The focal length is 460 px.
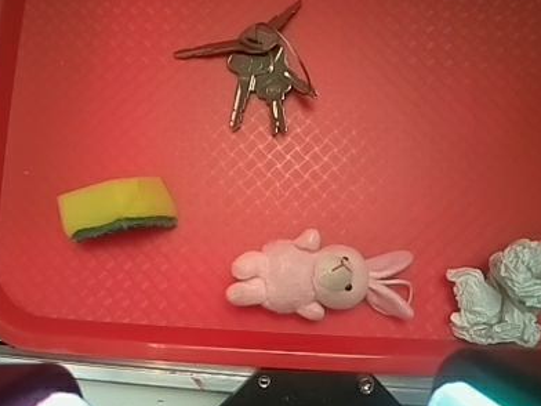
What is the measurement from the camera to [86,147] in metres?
0.292

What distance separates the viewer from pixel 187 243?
0.926 ft

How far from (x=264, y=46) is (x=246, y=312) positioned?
16.5 centimetres

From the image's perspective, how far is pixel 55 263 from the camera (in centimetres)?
28.1

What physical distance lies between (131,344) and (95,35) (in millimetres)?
205

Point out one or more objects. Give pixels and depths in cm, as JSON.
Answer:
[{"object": "crumpled white paper wad", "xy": [520, 289], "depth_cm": 26.1}, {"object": "red tray", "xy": [20, 57], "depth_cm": 30.2}, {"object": "pink plush bunny", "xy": [313, 278], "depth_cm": 26.3}, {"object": "silver keys", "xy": [262, 71], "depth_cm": 29.1}]

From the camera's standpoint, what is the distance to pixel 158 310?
10.88 inches

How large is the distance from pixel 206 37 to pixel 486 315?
0.246 m

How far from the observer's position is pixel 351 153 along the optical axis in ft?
0.953

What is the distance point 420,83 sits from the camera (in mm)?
298

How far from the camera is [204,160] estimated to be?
290 mm

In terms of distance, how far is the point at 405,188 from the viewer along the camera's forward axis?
287 millimetres

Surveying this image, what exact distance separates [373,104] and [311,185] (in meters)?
0.066

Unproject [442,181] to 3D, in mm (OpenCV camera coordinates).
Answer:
(107, -13, 288)

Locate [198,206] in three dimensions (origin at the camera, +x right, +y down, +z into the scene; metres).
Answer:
(-0.045, 0.002, 0.285)
